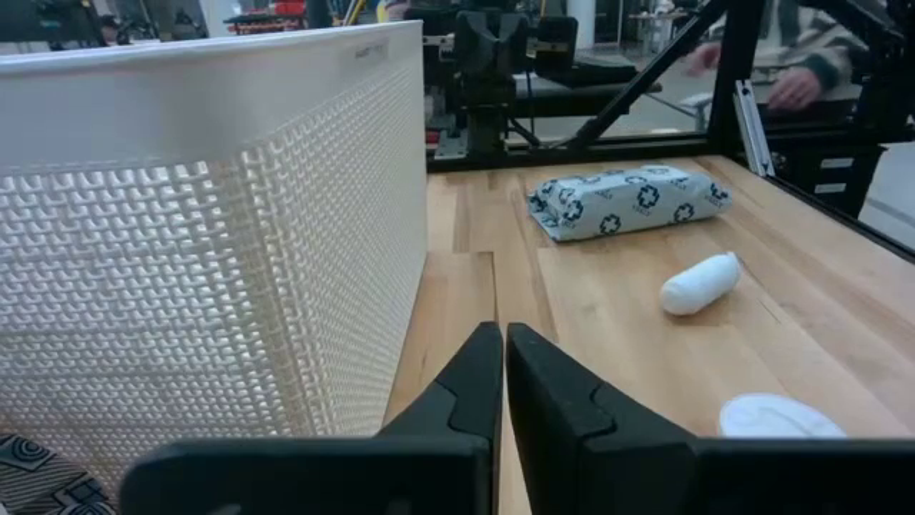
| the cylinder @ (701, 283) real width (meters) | 0.033 |
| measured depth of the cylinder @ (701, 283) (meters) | 0.359 |
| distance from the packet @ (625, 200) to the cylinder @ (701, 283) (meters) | 0.156 |
